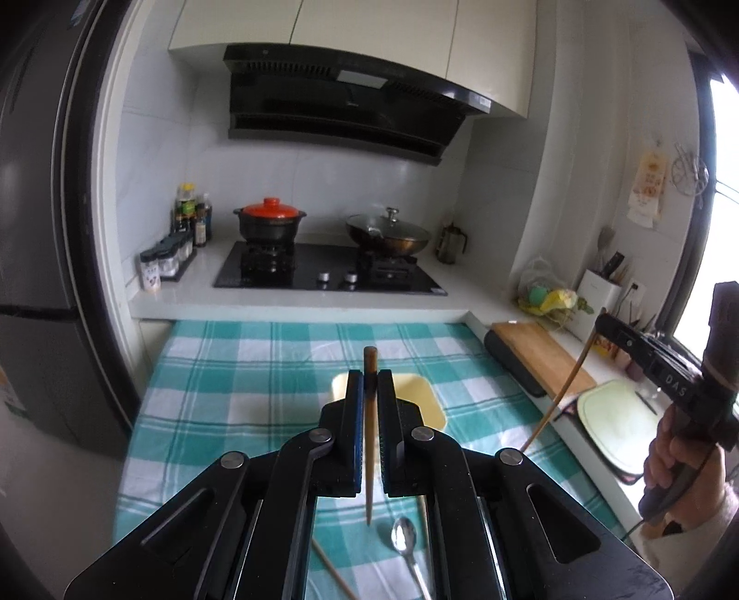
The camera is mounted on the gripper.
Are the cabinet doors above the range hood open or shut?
The cabinet doors above the range hood are shut.
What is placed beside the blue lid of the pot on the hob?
The pot's lid is orange-red, not blue; a lidded wok is beside it.
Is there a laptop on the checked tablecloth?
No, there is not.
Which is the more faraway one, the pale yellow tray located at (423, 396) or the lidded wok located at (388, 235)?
lidded wok
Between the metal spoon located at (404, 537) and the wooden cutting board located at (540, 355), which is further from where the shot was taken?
wooden cutting board
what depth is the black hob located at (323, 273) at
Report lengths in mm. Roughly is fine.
857
